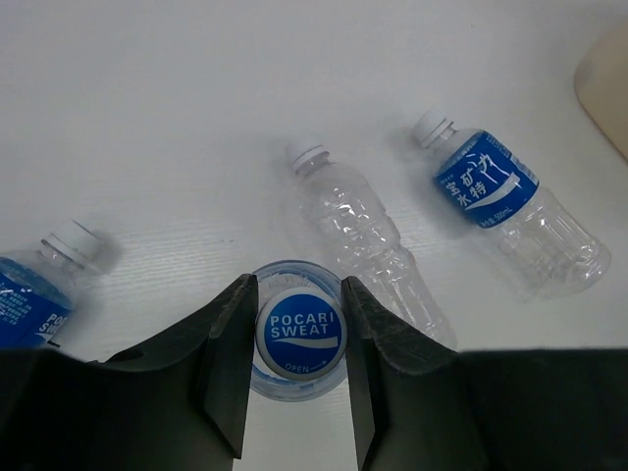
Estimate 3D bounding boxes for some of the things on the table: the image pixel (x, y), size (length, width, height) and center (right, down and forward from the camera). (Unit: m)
clear plastic bottle: [553, 255]; [0.224, 0.053, 0.063]; [0.173, -0.021, 0.347] m

